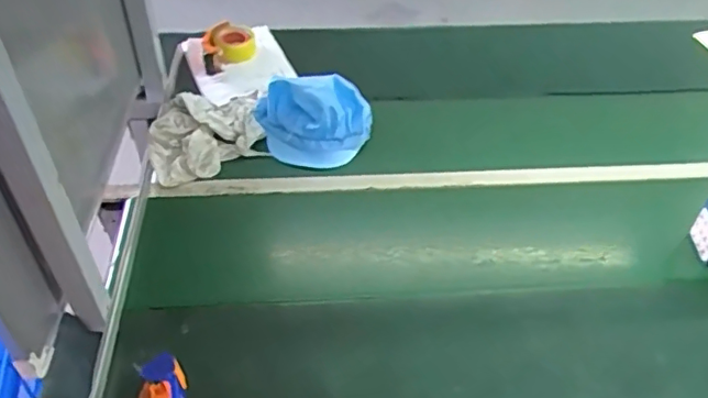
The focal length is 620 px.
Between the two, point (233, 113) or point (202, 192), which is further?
point (233, 113)

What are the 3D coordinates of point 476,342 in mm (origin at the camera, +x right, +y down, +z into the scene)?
(181, 212, 915)

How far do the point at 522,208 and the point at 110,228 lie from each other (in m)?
0.85

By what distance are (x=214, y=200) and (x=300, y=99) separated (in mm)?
261

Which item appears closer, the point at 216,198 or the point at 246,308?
the point at 246,308

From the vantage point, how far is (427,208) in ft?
4.08

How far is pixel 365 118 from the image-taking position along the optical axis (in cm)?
128.0

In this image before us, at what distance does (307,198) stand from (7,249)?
0.53 meters

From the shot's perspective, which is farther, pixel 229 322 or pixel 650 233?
pixel 650 233

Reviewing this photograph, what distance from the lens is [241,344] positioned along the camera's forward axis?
0.93m

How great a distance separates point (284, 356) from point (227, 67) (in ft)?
2.77

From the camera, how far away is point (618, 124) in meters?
1.58

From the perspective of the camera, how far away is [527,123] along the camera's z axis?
1605 millimetres

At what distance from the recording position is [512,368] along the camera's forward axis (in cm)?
89.0

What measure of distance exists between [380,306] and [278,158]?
1.384 feet

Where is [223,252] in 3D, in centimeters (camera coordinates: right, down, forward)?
(-27.5, 11.3, 130.7)

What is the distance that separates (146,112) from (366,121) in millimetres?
544

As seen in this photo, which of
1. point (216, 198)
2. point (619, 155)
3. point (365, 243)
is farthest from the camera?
point (619, 155)

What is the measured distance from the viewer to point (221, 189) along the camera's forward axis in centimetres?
117.9

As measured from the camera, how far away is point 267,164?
1.23 meters

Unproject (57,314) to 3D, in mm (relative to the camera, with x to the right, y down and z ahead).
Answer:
(-441, 173, 921)

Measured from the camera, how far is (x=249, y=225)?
1.26 metres

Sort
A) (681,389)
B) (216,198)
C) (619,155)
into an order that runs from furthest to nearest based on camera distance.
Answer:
(619,155), (216,198), (681,389)
